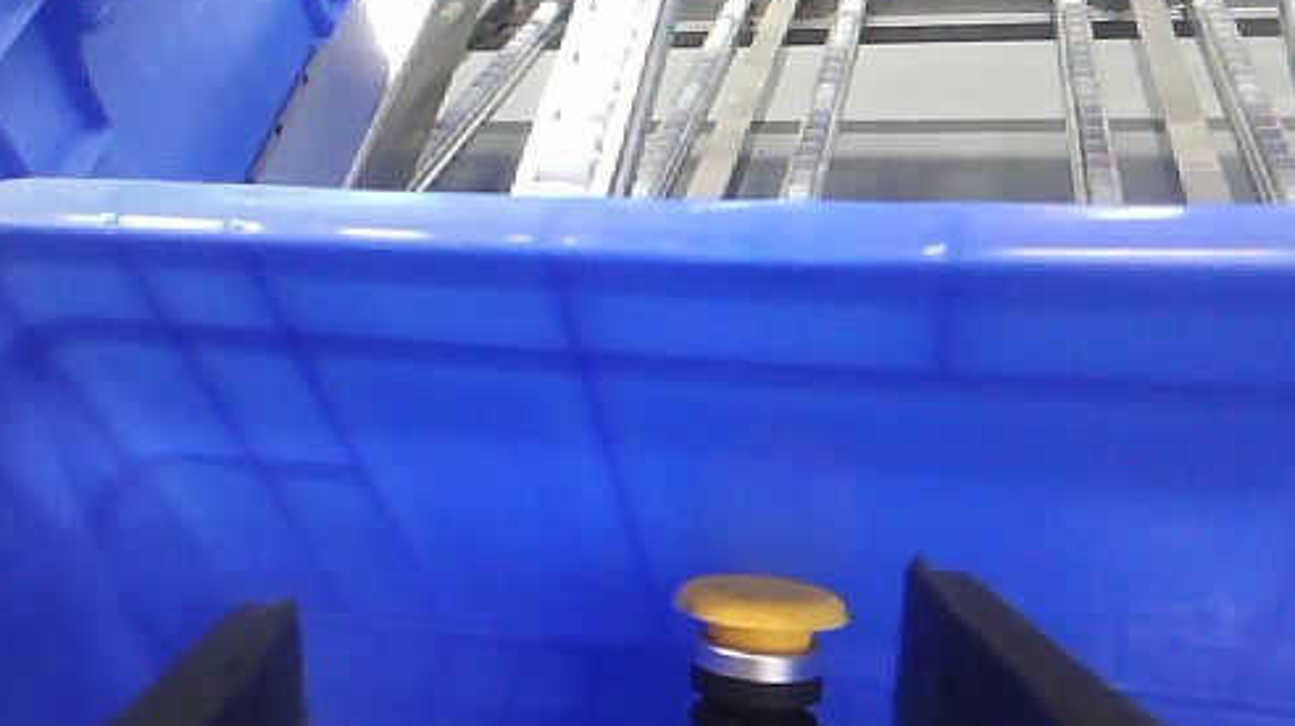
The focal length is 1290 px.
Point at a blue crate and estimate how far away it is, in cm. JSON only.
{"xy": [93, 414], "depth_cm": 29.0}
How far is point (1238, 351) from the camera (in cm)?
20.4
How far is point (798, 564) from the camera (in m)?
0.28
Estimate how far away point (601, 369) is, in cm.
24.2
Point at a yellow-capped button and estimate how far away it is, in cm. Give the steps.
Position in the image: (748, 611)
Opposite edges: (688, 614), (846, 614)
Apparent size = 846 - 688 = 158 px
Physical size ≈ 3.3 cm
Depth = focal length × physical size / apparent size = 1290 × 3.3 / 158 = 26.9 cm
